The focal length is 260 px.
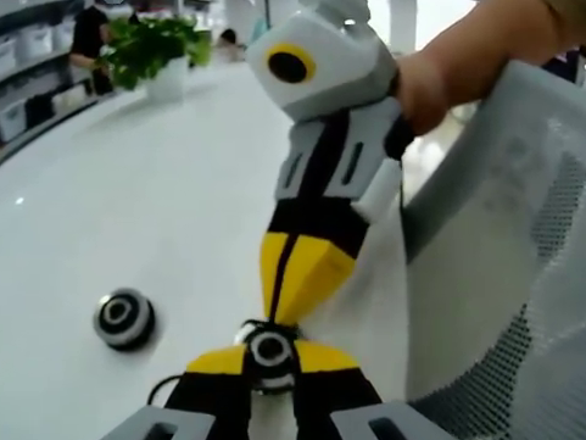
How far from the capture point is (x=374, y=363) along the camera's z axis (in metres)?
0.13

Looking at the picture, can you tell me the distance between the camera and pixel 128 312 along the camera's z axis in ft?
0.42

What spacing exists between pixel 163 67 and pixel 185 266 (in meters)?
0.67

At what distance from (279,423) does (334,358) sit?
0.193ft

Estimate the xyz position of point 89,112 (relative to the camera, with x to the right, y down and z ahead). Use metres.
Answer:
(-0.814, -0.455, 0.750)

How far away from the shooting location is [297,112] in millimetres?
160

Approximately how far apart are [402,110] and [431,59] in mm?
94

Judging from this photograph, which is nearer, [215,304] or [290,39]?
[290,39]

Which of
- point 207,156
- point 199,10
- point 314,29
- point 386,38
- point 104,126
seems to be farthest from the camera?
point 386,38

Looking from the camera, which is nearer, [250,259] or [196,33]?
[250,259]

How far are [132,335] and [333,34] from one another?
19.6cm

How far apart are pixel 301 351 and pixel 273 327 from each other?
37 mm

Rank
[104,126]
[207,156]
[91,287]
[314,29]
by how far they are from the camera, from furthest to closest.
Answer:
[104,126] → [207,156] → [91,287] → [314,29]

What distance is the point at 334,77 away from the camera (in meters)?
0.12

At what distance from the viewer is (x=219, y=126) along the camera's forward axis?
42.5 cm

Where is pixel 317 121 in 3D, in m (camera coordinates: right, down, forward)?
(0.017, -0.065, 0.162)

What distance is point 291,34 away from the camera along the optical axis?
0.350ft

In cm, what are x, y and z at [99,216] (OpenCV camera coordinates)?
(-21.4, -0.6, 23.0)

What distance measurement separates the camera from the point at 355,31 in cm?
11.0

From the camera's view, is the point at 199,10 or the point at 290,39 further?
the point at 199,10

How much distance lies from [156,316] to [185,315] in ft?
0.07

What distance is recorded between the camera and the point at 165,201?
24.9 centimetres

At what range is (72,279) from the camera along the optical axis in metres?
0.16
